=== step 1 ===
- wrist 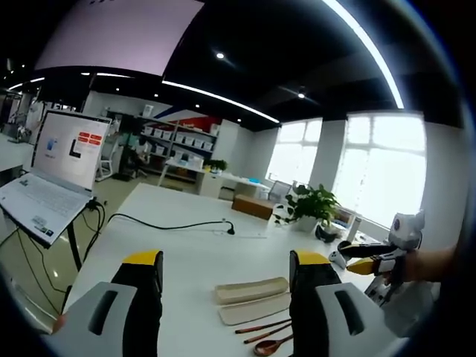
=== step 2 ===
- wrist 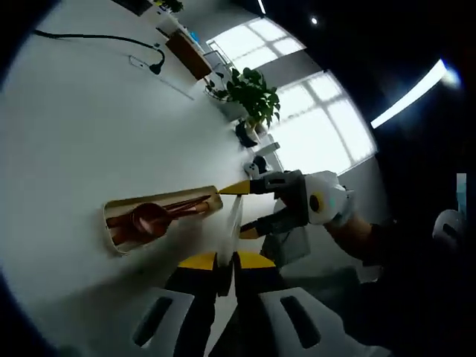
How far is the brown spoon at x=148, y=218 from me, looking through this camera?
Roughly 0.15 m
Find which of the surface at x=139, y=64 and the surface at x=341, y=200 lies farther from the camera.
The surface at x=139, y=64
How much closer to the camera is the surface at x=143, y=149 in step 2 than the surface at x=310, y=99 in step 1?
2.62 m
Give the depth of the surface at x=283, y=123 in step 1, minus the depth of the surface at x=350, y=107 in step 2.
2.56 m
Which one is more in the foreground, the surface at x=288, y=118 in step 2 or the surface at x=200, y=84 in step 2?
The surface at x=200, y=84 in step 2
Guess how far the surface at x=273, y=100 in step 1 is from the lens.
Roughly 3.66 m
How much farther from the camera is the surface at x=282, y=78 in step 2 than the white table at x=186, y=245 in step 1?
1.82 m
